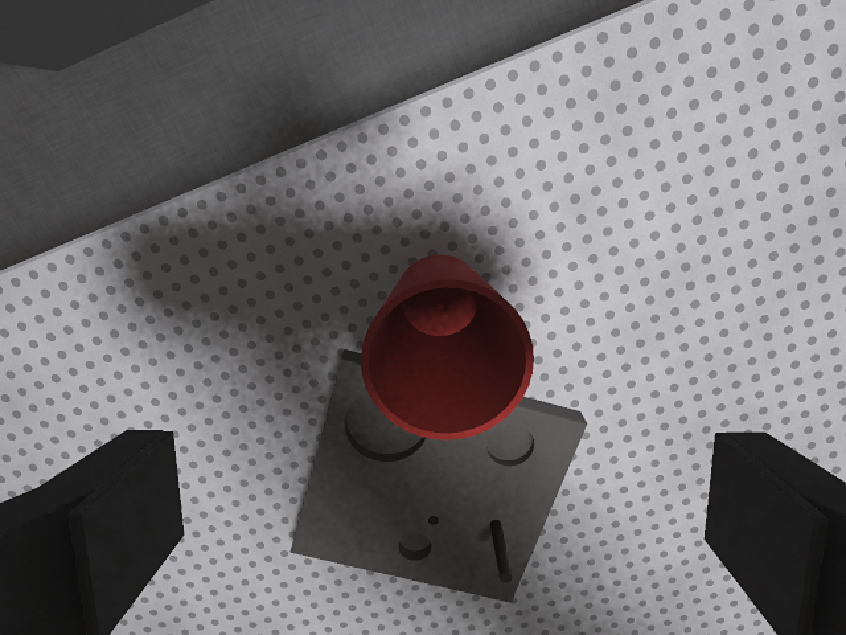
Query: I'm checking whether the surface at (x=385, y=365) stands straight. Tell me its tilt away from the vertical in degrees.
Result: 7
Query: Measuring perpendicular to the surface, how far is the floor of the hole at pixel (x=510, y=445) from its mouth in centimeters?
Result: 0.6
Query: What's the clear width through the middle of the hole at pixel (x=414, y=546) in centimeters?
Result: 2.0
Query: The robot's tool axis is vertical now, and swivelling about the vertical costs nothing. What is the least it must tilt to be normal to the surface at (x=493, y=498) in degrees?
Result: 0
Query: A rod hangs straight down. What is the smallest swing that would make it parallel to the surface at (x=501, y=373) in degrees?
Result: 7
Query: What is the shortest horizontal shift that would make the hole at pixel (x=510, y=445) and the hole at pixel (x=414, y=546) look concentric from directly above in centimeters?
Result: 8.6
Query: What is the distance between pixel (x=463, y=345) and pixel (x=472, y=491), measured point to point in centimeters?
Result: 9.1
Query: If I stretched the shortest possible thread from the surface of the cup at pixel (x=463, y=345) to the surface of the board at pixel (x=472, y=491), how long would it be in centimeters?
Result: 1.7
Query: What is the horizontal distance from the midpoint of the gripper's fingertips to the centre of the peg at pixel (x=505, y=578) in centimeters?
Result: 15.7
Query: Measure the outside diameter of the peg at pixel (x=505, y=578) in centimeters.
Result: 0.6
